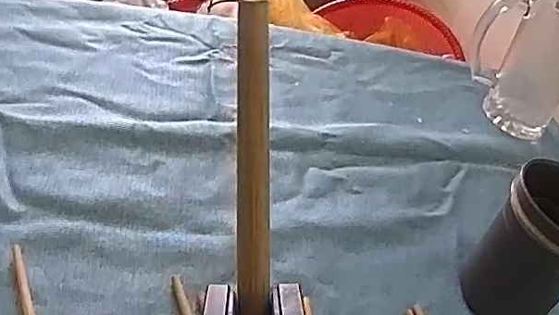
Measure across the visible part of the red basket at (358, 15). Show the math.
Real size ≈ 25.4 cm
Opposite edges: (320, 6), (453, 34)
Apparent size = sqrt((453 - 320)^2 + (34 - 6)^2) = 136 px
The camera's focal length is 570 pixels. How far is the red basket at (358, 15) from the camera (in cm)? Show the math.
Distance = focal length * real size / apparent size = 570 * 25.4 / 136 = 106.5 cm
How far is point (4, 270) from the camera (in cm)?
31.6
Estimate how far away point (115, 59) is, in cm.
51.8
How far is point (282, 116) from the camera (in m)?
0.504
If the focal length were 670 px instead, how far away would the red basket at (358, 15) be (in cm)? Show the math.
Distance = focal length * real size / apparent size = 670 * 25.4 / 136 = 125.1 cm
